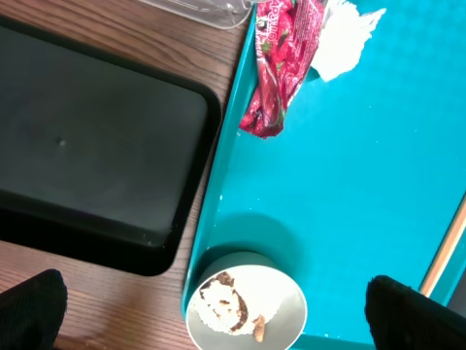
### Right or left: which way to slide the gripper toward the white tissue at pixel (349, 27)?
To line up with the white tissue at pixel (349, 27), the gripper must shift right.

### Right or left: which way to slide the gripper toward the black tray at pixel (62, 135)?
To line up with the black tray at pixel (62, 135), the gripper must shift left.

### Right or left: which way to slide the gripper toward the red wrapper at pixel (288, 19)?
To line up with the red wrapper at pixel (288, 19), the gripper must shift right.

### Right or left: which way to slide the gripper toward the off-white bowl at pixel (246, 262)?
To line up with the off-white bowl at pixel (246, 262), the gripper must shift right.

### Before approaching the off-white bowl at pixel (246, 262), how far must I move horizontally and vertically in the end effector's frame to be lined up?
Aligning the claw with the off-white bowl at pixel (246, 262) in the end effector's frame takes 0.028 m to the right and 0.143 m down.

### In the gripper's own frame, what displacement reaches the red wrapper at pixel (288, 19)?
The fingertips will meet the red wrapper at pixel (288, 19) after a gripper-frame move of 0.058 m to the right, 0.074 m up and 0.213 m forward.

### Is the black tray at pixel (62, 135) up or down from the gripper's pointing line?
To aim directly at the black tray at pixel (62, 135), the end effector must shift, in its own frame, down.

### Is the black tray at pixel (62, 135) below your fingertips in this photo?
No.

